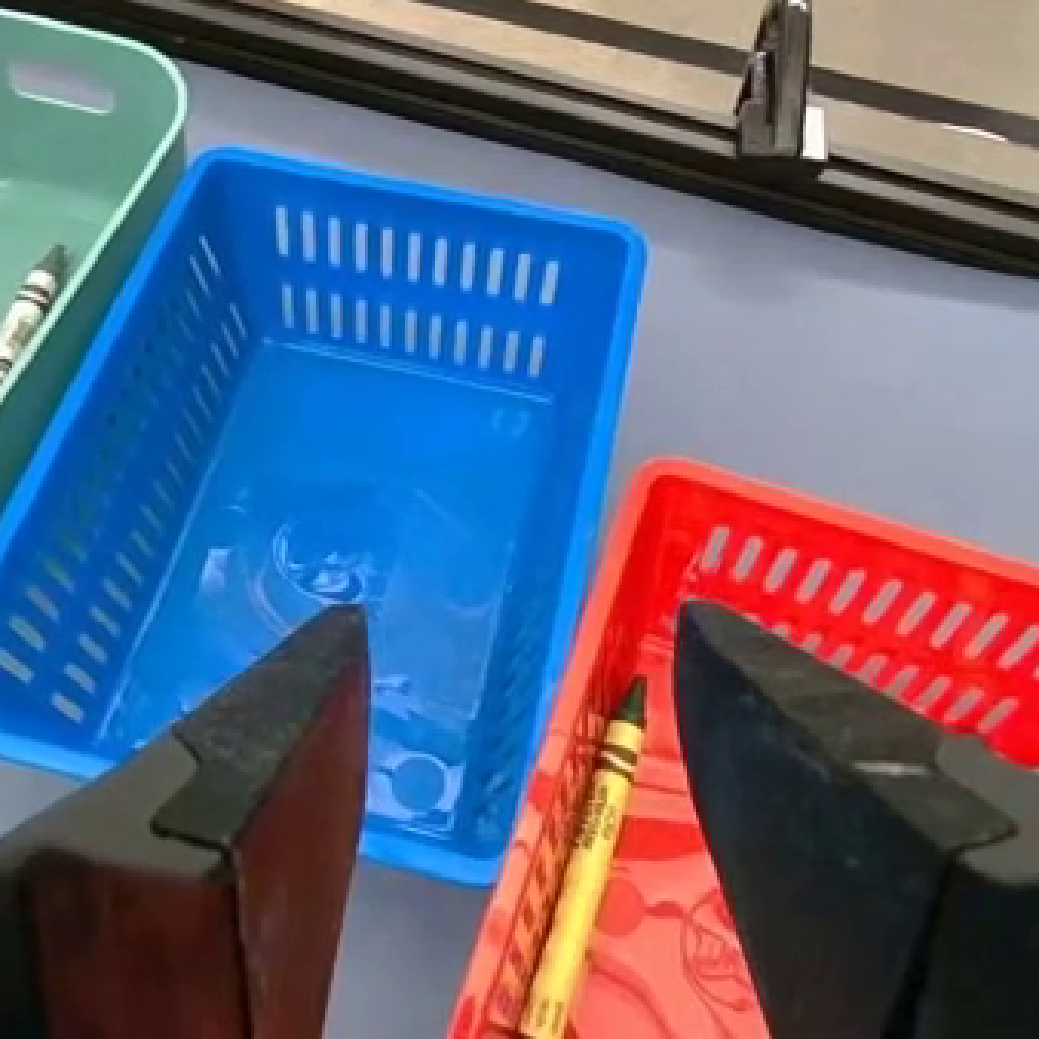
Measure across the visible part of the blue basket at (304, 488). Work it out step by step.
Physical size ≈ 11.2 cm
Edge pixels: (57, 419), (586, 565)
Apparent size = √((586 - 57)² + (565 - 419)²) = 549 px
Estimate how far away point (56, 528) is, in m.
0.205
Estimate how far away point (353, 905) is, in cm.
21.2
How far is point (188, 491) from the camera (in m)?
0.256
